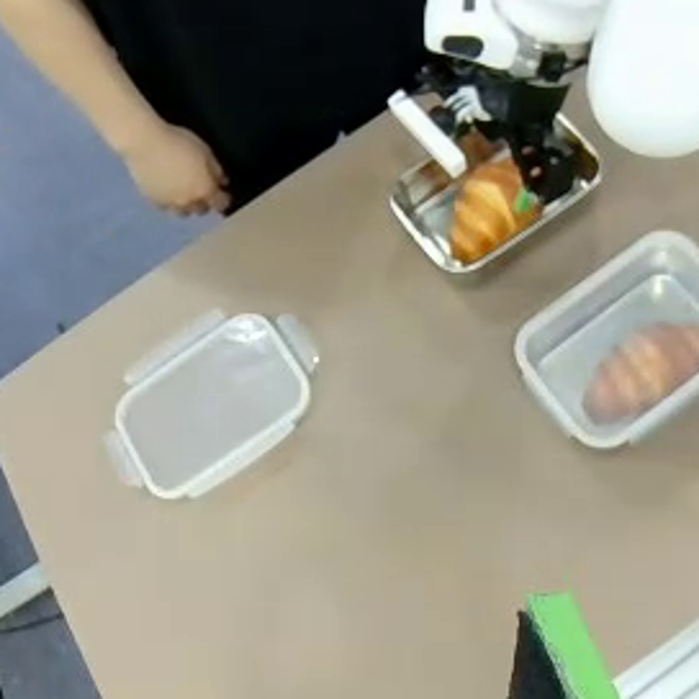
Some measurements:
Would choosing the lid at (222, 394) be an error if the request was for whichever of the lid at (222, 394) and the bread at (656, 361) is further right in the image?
yes
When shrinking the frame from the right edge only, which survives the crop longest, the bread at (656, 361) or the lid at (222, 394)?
the lid
